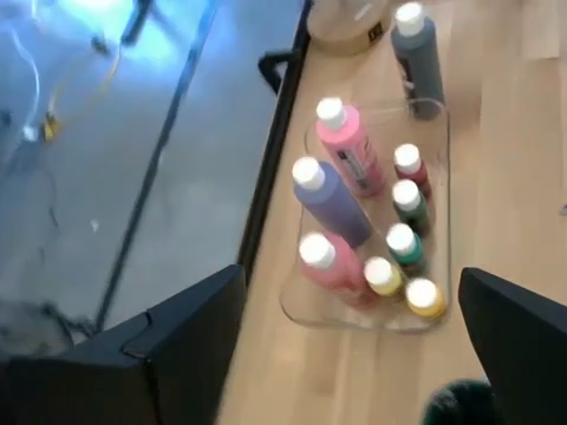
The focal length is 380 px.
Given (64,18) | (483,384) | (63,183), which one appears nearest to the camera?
(483,384)

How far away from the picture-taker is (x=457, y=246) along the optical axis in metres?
0.438

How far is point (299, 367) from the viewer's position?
46.6cm

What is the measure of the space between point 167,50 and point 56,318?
169.6cm

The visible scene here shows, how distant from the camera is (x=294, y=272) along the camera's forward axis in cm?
52.0

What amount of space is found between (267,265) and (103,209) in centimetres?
182.2

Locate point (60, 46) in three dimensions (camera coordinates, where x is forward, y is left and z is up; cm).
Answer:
(305.8, 169.1, 126.6)

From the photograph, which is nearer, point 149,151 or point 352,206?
point 352,206

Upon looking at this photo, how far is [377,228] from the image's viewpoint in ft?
1.616

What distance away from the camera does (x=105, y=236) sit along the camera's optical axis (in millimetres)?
2017

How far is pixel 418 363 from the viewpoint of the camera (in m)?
0.409

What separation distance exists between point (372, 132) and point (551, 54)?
0.832 feet

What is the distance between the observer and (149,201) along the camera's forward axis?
6.514ft

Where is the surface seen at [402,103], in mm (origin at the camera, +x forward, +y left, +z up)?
(549, -175, 160)

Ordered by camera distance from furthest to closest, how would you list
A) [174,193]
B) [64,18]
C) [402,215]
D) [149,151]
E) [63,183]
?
[64,18]
[63,183]
[149,151]
[174,193]
[402,215]

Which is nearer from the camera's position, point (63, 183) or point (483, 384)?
point (483, 384)

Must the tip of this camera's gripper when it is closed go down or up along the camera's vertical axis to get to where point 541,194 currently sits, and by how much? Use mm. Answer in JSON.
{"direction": "up", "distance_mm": 42}

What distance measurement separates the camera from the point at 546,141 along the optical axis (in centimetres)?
43.9

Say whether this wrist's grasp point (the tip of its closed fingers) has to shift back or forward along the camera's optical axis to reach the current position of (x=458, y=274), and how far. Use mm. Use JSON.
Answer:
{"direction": "forward", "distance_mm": 317}

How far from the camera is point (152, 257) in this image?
71.62 inches

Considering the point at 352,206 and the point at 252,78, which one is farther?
the point at 252,78

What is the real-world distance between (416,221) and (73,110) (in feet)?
9.057

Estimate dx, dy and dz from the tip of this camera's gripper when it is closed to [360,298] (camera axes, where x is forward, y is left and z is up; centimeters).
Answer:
(29.8, -6.4, -7.2)

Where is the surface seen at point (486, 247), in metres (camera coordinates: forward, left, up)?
(0.423, -0.235, -0.040)

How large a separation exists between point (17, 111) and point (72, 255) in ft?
5.036

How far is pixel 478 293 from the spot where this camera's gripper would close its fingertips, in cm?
3.4

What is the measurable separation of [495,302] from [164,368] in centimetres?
7.1
